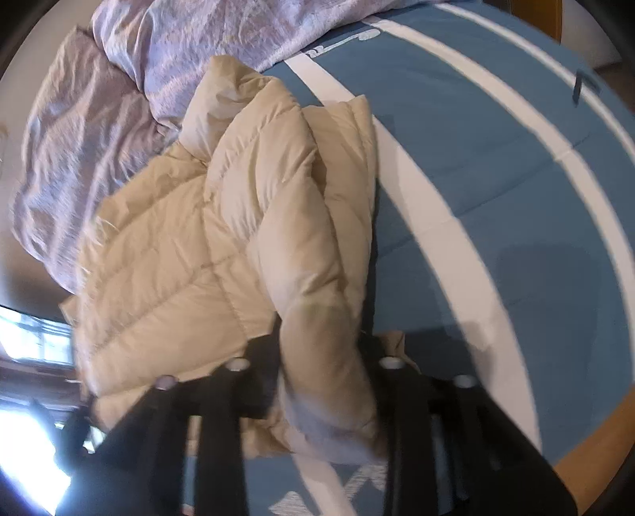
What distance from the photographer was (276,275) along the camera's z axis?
0.104 metres

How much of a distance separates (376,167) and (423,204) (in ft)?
0.116

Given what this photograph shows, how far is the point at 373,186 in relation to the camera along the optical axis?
0.130m

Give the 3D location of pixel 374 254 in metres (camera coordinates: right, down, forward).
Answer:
(0.031, -0.003, 0.129)

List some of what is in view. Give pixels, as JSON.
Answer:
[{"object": "window glare", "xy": [28, 468]}]

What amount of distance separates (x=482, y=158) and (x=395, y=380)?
13.0cm

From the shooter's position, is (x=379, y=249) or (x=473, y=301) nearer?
(x=473, y=301)

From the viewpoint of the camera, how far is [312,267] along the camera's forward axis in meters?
0.095

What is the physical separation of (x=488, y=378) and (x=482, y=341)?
0.065ft

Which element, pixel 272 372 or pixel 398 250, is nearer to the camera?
pixel 272 372

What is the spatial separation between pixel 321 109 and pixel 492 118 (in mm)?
124

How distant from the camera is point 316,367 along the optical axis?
81 millimetres

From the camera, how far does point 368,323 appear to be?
0.399 feet

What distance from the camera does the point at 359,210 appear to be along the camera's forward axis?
12.1cm

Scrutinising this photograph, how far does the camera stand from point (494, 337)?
0.093 metres

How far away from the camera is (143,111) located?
0.956ft

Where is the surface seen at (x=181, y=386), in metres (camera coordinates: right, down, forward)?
(-0.046, 0.042, 0.065)
